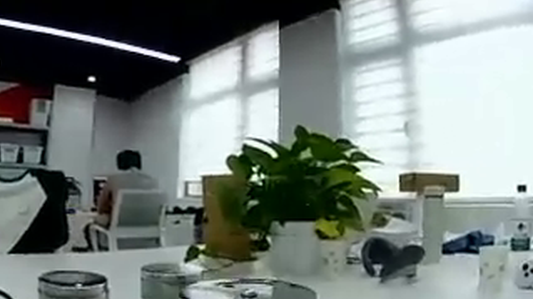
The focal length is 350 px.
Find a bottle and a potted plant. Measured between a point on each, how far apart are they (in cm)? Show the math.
Bottle: pixel (523, 211), depth ~ 75.6 cm
Potted plant: pixel (303, 186), depth ~ 81.0 cm
Offset across the image ~ 64.4 cm
Depth offset = 81.0 - 75.6 = 5.4 cm
Distance = sqrt(offset across the image**2 + depth offset**2) = sqrt(64.4**2 + 5.4**2) = 64.6 cm
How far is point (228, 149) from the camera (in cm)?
364.5
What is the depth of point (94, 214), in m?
2.705
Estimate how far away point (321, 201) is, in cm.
81.5
